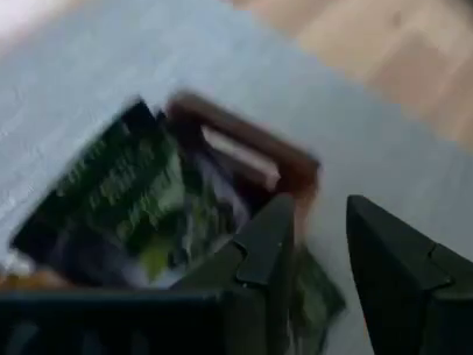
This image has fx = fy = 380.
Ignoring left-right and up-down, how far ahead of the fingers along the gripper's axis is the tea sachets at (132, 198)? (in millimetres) 24
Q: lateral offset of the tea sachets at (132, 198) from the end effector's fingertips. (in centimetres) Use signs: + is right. -6.7
